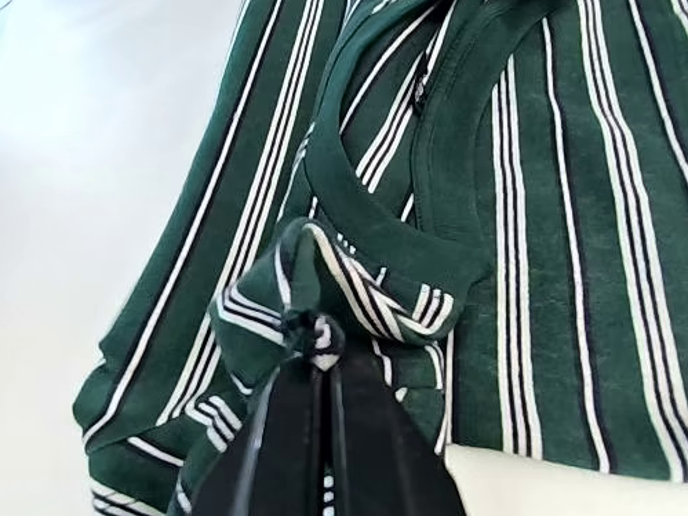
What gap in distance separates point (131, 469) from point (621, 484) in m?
0.137

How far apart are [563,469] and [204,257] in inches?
5.48

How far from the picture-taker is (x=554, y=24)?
0.633ft

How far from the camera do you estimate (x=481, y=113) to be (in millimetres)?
174

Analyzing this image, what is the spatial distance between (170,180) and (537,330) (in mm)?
176

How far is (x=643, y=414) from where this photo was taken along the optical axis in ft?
0.344

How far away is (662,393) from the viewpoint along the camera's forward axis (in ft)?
0.349

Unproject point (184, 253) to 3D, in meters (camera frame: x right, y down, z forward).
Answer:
(-0.064, -0.002, 0.168)

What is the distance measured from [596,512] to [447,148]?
0.127 metres

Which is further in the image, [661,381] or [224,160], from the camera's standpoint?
[224,160]

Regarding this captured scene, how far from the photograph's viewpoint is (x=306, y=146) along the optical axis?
184 mm

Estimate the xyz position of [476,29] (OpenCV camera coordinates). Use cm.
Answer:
(5.7, -9.7, 19.4)

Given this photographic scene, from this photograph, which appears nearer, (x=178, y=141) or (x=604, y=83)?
(x=604, y=83)

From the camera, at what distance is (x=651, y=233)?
0.131 metres

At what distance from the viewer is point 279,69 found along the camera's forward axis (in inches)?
8.82

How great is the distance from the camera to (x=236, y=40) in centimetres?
24.3

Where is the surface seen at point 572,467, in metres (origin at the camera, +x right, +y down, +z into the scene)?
(0.060, 0.054, 0.103)

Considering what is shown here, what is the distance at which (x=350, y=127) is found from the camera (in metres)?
0.177

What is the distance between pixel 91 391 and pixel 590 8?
0.820ft

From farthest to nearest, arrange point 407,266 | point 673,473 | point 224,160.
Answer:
point 224,160, point 407,266, point 673,473

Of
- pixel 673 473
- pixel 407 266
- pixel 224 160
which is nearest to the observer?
pixel 673 473

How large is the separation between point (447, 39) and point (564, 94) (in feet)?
0.183

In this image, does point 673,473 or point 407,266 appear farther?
point 407,266
